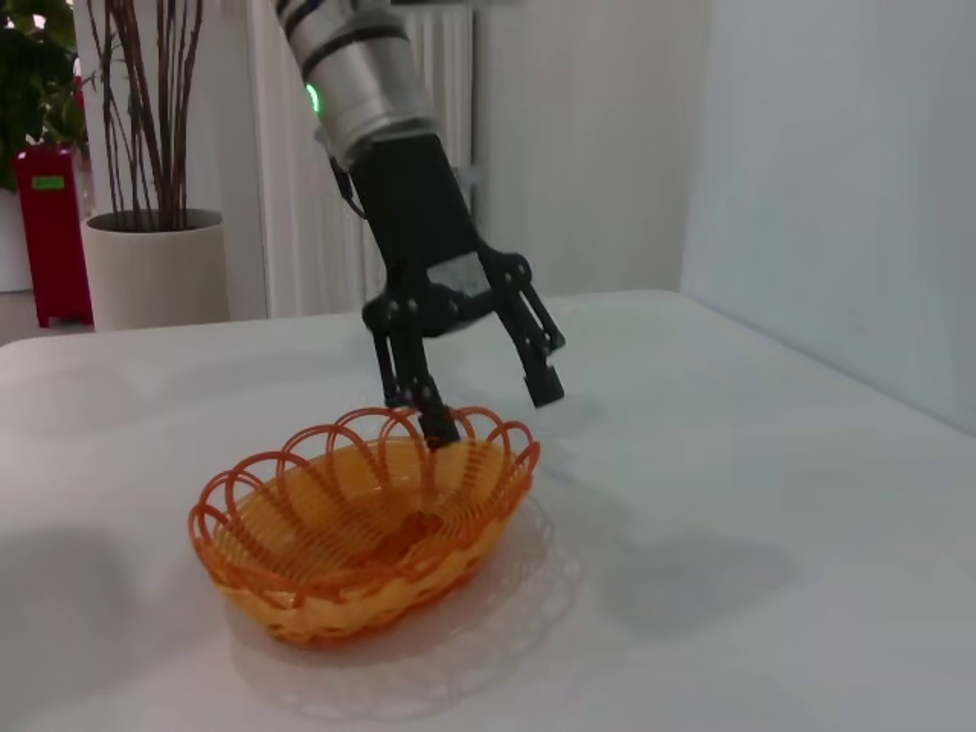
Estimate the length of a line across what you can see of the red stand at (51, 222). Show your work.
Actual size ≈ 53.0 cm
Edge pixels: (41, 143), (64, 322)
Apparent size = √((64 - 41)² + (322 - 143)²) = 180 px
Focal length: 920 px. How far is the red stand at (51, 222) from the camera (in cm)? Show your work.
Distance = focal length × actual size / apparent size = 920 × 53.0 / 180 = 270.9 cm
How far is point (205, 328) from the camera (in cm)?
77.4
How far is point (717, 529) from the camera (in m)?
0.463
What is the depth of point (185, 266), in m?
2.124
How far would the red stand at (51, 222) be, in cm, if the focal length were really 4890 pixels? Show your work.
Distance = focal length × actual size / apparent size = 4890 × 53.0 / 180 = 1439.8 cm
